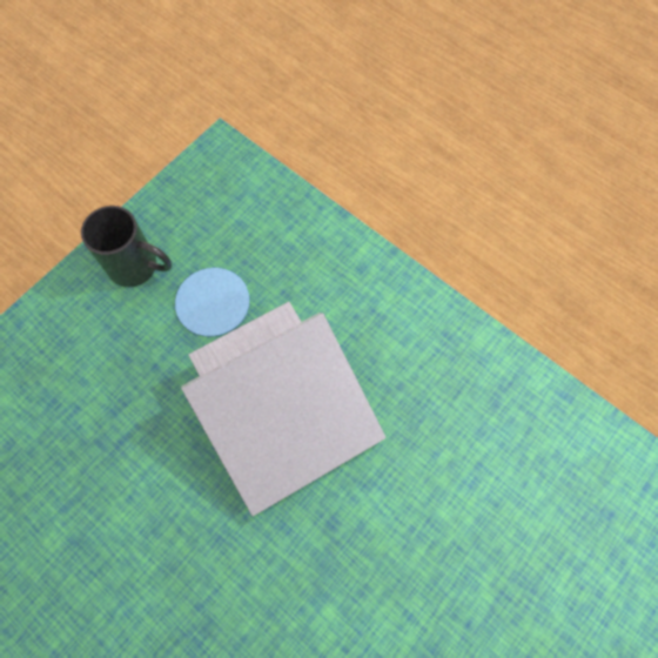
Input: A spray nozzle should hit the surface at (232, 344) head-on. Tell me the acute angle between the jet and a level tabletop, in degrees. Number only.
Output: 90
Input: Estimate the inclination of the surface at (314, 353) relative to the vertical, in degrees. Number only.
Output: 63
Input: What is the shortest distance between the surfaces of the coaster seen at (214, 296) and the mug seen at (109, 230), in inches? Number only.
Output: 1.1
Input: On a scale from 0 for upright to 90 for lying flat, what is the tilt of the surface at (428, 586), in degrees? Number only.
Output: 90
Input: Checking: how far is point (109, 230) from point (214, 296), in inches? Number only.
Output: 6.1
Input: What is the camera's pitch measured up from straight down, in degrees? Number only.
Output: 21
